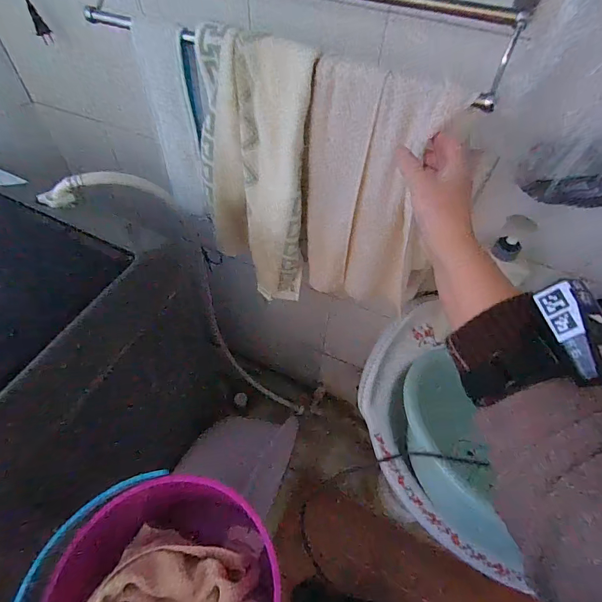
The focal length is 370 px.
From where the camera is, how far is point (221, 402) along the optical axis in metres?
1.18

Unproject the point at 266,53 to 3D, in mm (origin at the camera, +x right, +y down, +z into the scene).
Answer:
(-40, -284, 423)

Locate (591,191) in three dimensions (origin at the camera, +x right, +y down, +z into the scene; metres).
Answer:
(0.330, -0.125, 0.419)

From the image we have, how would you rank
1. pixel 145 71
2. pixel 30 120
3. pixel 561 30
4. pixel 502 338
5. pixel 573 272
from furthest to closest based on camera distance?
pixel 30 120
pixel 573 272
pixel 145 71
pixel 561 30
pixel 502 338

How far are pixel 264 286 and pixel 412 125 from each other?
1.272 ft

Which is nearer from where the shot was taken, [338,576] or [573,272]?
[573,272]

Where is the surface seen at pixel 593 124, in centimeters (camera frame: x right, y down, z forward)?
(30.6, -18.5, 38.6)

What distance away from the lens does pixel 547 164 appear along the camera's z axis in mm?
425

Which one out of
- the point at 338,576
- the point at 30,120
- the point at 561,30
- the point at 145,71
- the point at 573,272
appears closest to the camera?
the point at 561,30

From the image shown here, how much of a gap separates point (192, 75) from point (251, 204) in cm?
19.2

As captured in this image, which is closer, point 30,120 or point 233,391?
point 30,120

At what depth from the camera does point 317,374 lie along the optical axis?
1.32 meters

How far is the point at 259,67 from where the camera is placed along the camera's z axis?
0.43 metres

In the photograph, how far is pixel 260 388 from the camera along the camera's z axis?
4.251 feet

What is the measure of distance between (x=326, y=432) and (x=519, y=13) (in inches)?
46.70

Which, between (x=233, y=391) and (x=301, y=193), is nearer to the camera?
(x=301, y=193)

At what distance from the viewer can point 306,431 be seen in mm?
1290

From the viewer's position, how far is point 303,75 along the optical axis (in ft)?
1.37

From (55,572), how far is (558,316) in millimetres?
562

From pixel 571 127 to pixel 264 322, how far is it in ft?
3.35

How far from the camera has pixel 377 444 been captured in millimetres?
587

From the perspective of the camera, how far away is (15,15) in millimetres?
755

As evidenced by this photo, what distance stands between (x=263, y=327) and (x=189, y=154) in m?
0.77
